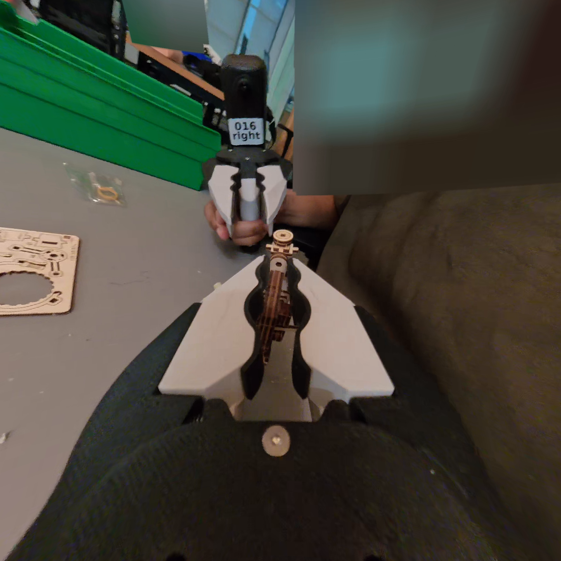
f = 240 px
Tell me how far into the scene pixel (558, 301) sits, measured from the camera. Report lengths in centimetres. 14.3cm.
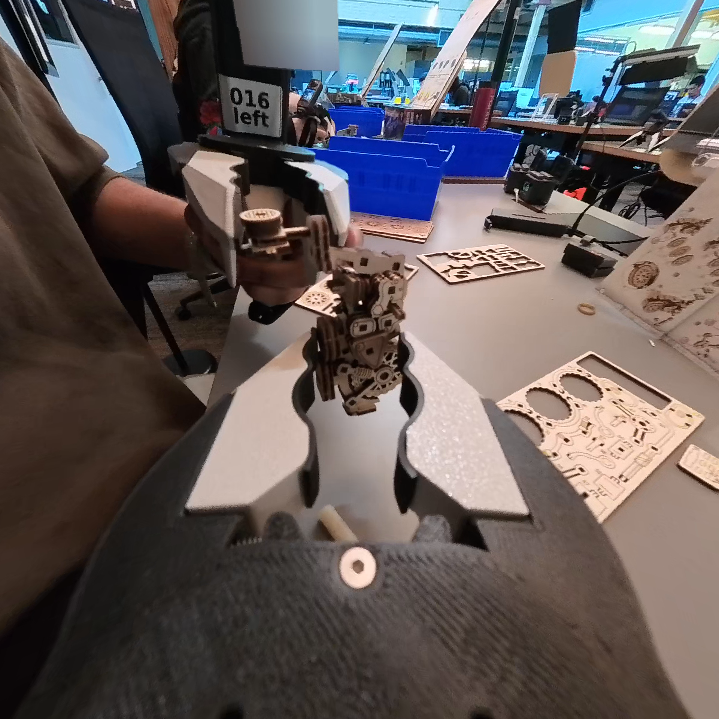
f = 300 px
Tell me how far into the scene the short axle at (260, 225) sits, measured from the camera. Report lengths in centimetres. 9.9cm.
